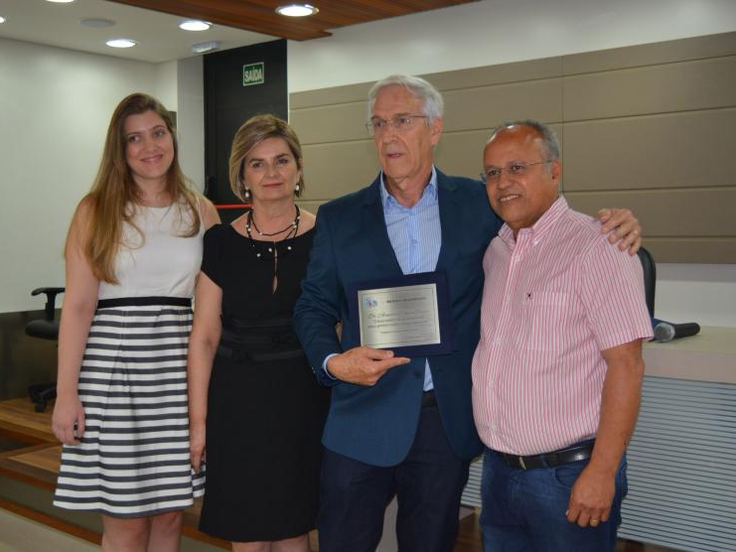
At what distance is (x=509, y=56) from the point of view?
5.05 m

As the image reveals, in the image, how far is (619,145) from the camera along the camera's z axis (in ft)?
15.2

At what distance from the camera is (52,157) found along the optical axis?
20.6 feet

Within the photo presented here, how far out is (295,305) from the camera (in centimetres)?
208

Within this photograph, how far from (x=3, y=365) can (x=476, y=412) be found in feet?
17.2

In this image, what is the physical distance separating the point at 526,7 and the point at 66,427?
388 cm

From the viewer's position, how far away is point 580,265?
1.58 meters

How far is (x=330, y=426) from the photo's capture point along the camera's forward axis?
190 cm

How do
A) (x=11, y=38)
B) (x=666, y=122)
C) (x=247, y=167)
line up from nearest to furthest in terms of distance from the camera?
(x=247, y=167), (x=666, y=122), (x=11, y=38)

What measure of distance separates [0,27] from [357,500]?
503 centimetres

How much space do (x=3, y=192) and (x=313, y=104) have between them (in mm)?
2390

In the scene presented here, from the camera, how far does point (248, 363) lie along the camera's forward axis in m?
2.13

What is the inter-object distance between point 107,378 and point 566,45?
11.9ft

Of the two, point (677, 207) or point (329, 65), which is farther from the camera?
point (329, 65)

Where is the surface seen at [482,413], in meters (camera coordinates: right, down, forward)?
(0.24, 0.29, 1.72)

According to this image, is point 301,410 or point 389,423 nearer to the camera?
point 389,423

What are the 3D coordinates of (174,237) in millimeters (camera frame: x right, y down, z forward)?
(-543, -107, 2248)

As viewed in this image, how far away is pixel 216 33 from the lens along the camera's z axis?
595 centimetres

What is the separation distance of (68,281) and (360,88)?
3.90 meters

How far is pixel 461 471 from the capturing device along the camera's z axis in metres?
1.84

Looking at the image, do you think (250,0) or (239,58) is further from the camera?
(239,58)

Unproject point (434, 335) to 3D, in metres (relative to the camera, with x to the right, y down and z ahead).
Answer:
(0.14, 0.13, 1.75)

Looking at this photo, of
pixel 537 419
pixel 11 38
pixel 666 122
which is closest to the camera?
pixel 537 419
